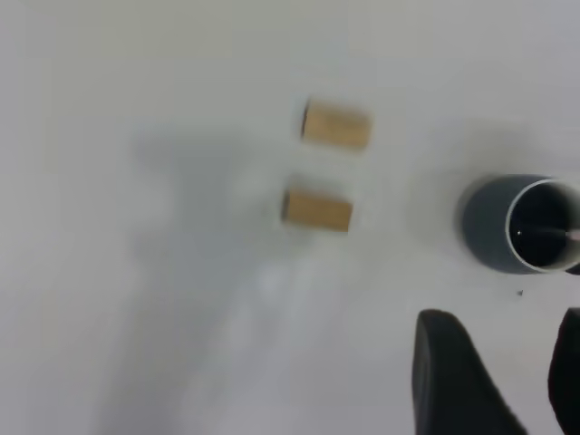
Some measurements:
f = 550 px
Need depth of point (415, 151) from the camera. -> The depth is 21.5 inches.
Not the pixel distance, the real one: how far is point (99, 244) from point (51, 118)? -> roughly 4.7 inches
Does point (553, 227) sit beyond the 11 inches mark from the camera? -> Yes
